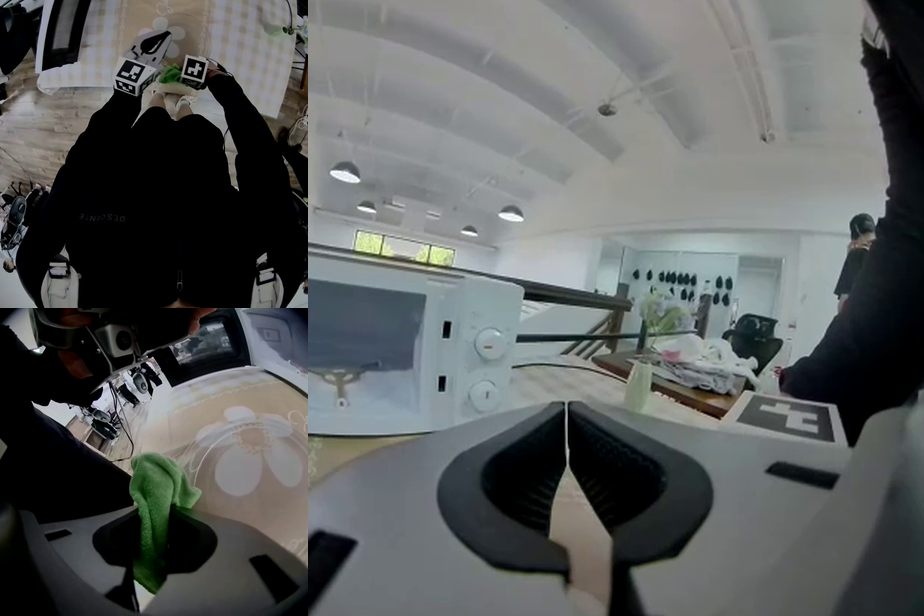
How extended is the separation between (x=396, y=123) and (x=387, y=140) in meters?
0.54

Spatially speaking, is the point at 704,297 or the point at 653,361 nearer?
the point at 653,361

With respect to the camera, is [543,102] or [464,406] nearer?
[464,406]

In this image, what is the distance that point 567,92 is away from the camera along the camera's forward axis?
2238mm

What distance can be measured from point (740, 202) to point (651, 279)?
9.053 feet

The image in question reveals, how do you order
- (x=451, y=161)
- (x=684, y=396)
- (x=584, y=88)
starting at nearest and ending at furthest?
(x=684, y=396) → (x=584, y=88) → (x=451, y=161)

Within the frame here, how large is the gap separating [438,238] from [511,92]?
421.7 cm

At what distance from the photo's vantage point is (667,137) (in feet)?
9.47

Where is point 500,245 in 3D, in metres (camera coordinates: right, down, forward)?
(-3.086, -1.705, 5.403)

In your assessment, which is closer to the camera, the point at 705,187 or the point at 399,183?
the point at 705,187

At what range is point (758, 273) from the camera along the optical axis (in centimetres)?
434.7

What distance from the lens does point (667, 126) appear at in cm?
256.0

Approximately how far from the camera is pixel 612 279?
17.681 ft

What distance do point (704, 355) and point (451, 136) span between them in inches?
185.37

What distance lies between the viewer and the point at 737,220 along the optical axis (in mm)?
2771

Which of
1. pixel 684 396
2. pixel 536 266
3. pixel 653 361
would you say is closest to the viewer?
pixel 684 396

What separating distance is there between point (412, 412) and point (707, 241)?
182.87 inches

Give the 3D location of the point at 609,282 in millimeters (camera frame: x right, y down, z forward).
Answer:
(-132, -601, 5374)

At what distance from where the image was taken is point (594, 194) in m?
3.96

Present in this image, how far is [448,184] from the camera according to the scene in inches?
150.48

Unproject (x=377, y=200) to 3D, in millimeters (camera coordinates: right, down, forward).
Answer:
(-5640, -2621, 3188)

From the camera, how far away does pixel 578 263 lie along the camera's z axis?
4.47 meters

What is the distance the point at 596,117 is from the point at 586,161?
106.6 centimetres
